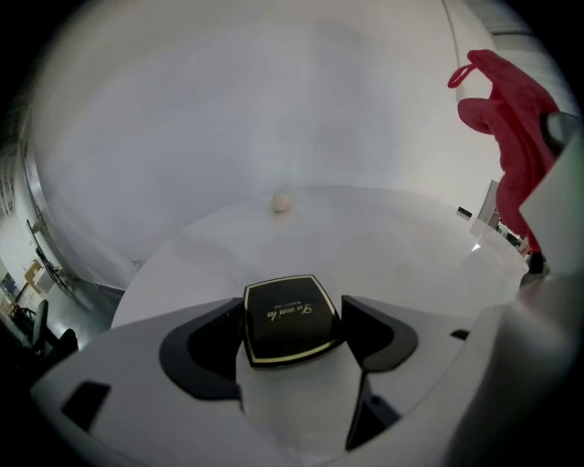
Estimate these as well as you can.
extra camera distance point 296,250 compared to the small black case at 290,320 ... 93 mm.
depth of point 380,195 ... 386 mm.
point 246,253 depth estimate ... 174 mm.
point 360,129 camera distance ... 344 mm.
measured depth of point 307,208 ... 282 mm.
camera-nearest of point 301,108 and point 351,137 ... Point 301,108.
